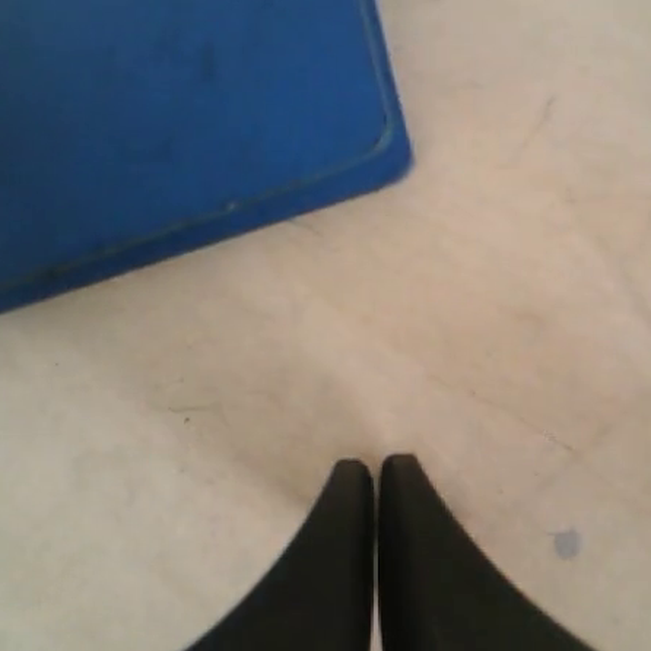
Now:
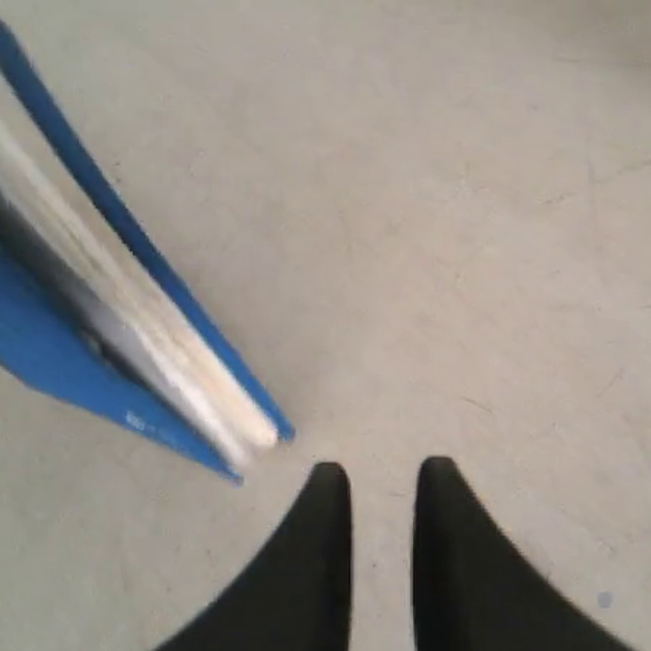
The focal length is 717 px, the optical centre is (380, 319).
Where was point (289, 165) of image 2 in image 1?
out of view
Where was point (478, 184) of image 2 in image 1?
out of view
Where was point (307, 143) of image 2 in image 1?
out of view
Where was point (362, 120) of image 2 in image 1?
out of view
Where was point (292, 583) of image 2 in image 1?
on the gripper
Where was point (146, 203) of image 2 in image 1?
out of view
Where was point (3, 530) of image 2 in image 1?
out of view
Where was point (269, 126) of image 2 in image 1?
out of view
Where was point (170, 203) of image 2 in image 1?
out of view
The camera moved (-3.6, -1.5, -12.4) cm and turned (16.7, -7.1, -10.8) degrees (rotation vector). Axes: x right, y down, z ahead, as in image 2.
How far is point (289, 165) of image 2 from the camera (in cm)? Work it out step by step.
In image 1: out of view, so can't triangulate
Depth by eye: about 34.8 cm
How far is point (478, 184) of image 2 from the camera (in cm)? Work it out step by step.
In image 1: out of view, so can't triangulate
Depth by eye: about 29.8 cm
